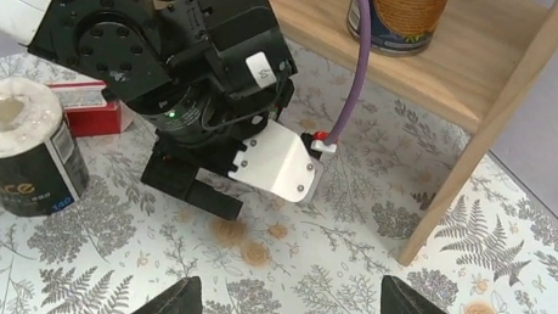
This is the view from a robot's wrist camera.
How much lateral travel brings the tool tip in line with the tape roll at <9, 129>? 10.2 inches to the left, approximately.
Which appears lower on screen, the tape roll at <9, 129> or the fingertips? The fingertips are lower in the picture.
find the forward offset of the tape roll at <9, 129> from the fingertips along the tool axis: 10.3 inches along the approach axis.
